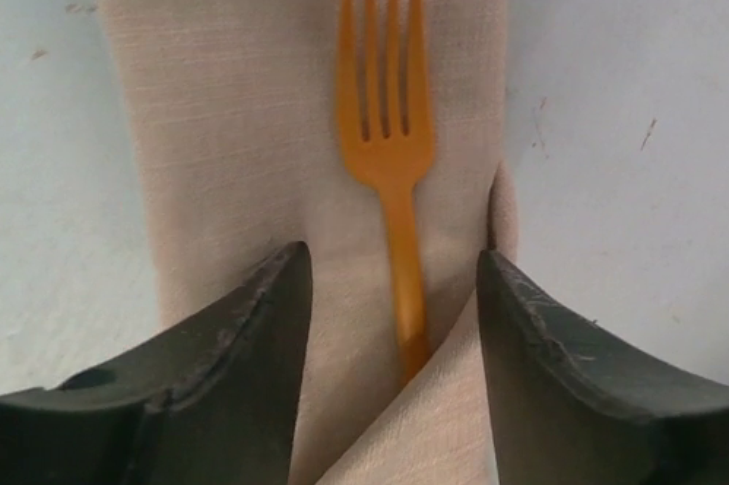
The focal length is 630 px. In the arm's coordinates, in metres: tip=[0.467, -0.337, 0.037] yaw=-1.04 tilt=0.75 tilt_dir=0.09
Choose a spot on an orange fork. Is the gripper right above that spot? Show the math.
Orange fork: pixel (384, 120)
Going straight down, the gripper lands at: (370, 251)
Error right in the picture ≈ 0.004 m
Error up in the picture ≈ 0.033 m
Picture right, in the arm's axes = (cos(yaw), sin(yaw)) = (cos(-1.04), sin(-1.04)) = (0.506, -0.862)
Picture up, in the arm's axes = (-sin(yaw), cos(yaw)) = (0.862, 0.506)
Move = error right * picture right + error up * picture up = 0.004 * (0.506, -0.862) + 0.033 * (0.862, 0.506) = (0.030, 0.013) m
Target = tip + move = (0.467, -0.337) + (0.030, 0.013) = (0.497, -0.324) m
Distance to move = sqrt(0.030^2 + 0.013^2) = 0.033 m
Lined up (within 0.02 m)? 0.033 >= 0.02, so no
